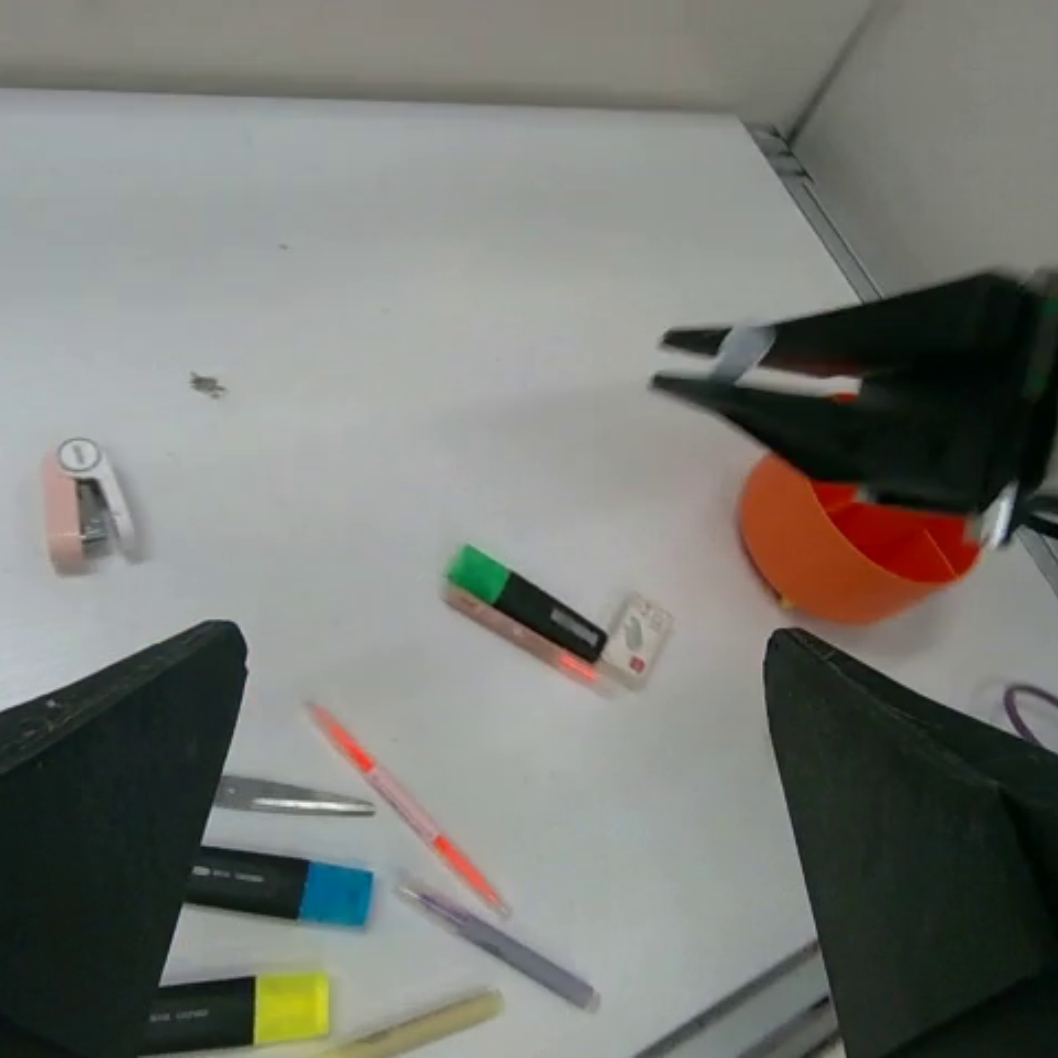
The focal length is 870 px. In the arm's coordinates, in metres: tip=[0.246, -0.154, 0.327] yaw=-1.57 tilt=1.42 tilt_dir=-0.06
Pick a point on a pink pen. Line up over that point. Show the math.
Pink pen: pixel (342, 739)
Where the gripper would land: (276, 886)
Offset right in the picture ≈ 0.024 m
Offset up in the picture ≈ 0.076 m
Picture right, in the arm's axes = (cos(yaw), sin(yaw)) = (cos(-1.57), sin(-1.57)) = (0.001, -1.000)
Picture up, in the arm's axes = (-sin(yaw), cos(yaw)) = (1.000, 0.001)
Move = offset right × picture right + offset up × picture up = 0.024 × (0.001, -1.000) + 0.076 × (1.000, 0.001) = (0.076, -0.024) m
Goal = tip + move = (0.246, -0.154) + (0.076, -0.024) = (0.322, -0.178) m
Distance to move = √(0.076² + (-0.024)²) = 0.080 m
Lined up before moving (within 0.02 m)? 0.080 ≥ 0.02, so no
